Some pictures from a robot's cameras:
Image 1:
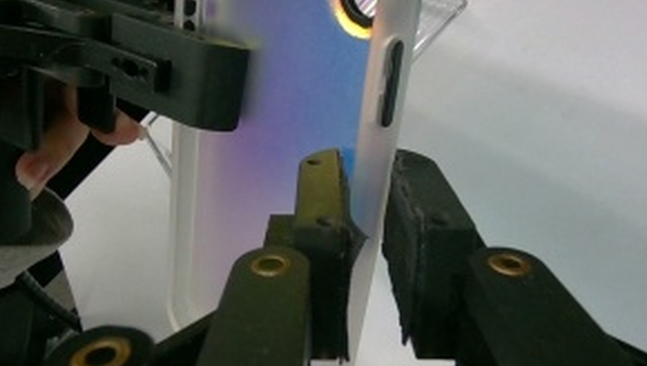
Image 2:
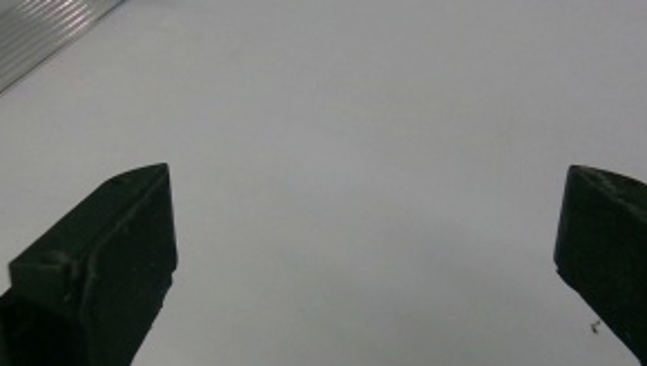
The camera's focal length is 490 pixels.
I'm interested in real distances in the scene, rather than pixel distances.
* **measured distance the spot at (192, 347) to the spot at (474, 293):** 116 millimeters
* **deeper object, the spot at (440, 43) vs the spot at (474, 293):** the spot at (440, 43)
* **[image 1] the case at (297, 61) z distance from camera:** 119 millimeters
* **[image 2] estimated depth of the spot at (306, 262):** 215 millimeters
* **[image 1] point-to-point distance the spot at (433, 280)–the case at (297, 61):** 65 millimeters
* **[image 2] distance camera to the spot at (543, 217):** 211 millimeters
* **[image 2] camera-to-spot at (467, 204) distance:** 221 millimeters
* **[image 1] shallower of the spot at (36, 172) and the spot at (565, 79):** the spot at (36, 172)
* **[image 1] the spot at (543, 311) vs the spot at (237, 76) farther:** the spot at (237, 76)
